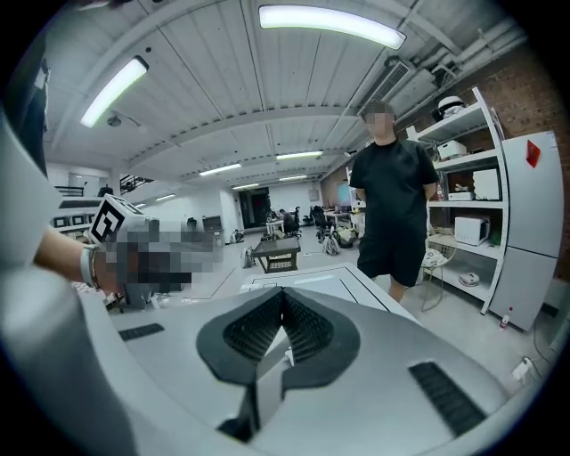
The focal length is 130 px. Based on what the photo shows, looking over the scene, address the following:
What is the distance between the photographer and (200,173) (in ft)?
10.812

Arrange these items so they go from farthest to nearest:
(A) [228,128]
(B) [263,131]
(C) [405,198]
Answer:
(B) [263,131] → (A) [228,128] → (C) [405,198]

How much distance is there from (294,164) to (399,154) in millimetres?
4376

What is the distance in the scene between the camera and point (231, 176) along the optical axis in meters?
4.802

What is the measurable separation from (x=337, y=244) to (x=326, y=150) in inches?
118.35

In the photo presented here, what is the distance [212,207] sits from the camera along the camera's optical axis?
4864 mm

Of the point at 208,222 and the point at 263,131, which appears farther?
the point at 208,222

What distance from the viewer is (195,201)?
4.770 m

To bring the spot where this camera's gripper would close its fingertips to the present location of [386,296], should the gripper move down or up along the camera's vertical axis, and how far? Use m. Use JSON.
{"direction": "down", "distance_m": 0.205}

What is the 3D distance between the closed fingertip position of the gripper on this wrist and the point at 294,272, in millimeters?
660

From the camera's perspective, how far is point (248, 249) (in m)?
2.938

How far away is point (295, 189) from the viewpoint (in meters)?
5.249

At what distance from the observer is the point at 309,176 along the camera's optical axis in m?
5.097

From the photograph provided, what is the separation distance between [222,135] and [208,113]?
2.469 ft

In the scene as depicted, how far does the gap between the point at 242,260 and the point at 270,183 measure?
10.965 ft

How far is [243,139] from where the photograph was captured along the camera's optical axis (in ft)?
9.056

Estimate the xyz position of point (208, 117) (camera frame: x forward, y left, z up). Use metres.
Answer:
(1.765, 1.289, 1.829)

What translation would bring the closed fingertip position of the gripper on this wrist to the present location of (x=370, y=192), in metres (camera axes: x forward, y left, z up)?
(0.719, -0.607, 0.268)

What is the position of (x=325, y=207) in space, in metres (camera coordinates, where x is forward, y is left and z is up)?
(5.310, -1.680, 0.645)

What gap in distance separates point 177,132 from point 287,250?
115.04 inches

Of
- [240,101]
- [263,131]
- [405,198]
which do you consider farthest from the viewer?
[263,131]

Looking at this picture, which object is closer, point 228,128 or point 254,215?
point 228,128

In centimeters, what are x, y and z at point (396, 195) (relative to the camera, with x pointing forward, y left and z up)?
(66.7, -68.2, 17.2)

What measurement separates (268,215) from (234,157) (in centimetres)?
216.1

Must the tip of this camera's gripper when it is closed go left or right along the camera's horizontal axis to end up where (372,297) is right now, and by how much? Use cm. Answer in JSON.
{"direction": "right", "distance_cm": 32.8}

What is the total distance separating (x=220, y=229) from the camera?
4974mm

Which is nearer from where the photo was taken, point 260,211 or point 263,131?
point 263,131
